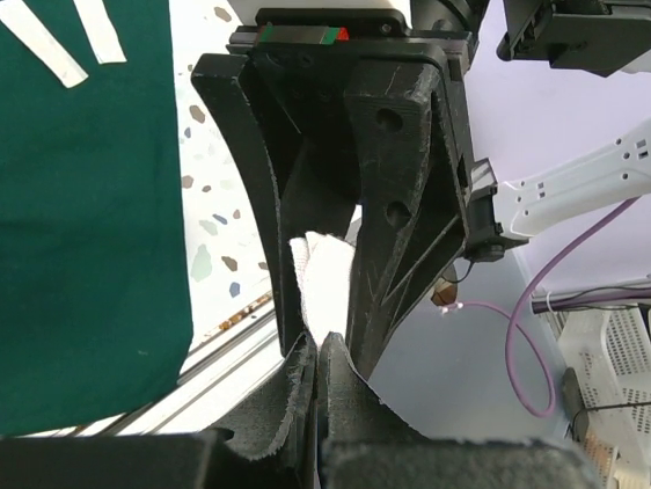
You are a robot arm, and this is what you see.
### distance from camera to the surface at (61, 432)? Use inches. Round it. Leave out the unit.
12

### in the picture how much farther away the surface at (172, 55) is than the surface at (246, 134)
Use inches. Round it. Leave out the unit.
11

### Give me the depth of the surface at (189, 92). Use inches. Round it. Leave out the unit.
18

